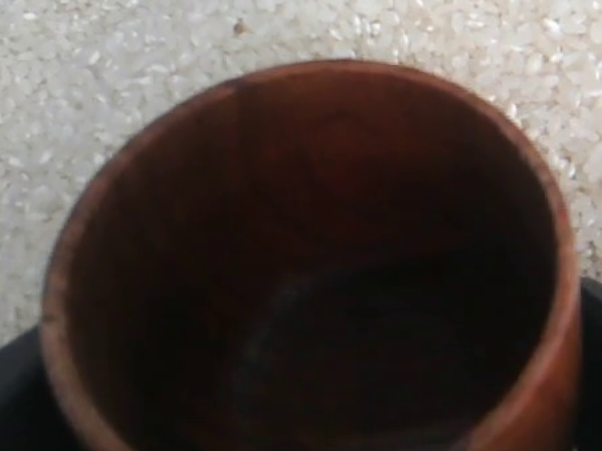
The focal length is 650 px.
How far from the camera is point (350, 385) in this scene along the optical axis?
12.4 cm

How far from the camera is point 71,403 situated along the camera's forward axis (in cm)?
8.2

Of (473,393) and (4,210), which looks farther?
(4,210)

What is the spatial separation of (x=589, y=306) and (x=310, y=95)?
0.176 feet

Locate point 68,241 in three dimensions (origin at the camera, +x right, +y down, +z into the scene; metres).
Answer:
(-0.032, 0.002, 0.093)

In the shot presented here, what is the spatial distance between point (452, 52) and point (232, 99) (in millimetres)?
63

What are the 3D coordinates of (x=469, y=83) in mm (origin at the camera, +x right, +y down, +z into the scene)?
(37, -32, 143)

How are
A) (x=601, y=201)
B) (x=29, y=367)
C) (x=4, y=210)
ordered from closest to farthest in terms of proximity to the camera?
(x=29, y=367)
(x=601, y=201)
(x=4, y=210)

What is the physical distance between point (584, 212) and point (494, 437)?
7.7 cm

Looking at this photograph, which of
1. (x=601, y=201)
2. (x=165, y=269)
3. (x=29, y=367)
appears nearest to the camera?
(x=29, y=367)

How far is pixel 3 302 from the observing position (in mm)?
148

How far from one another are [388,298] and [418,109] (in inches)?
1.63

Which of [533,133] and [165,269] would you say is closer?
[165,269]

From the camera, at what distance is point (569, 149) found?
0.136 metres

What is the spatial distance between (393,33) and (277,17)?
2.8 centimetres

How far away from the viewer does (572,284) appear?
0.264 feet

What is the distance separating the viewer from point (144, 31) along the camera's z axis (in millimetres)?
170

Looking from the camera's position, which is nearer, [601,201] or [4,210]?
[601,201]

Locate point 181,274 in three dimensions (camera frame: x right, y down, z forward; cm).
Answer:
(-2.0, 0.8, 11.4)

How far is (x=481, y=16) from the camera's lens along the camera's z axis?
14.4cm

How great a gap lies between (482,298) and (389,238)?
0.020 metres

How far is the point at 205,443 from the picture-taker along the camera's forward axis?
113 mm

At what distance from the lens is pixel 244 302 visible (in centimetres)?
12.6
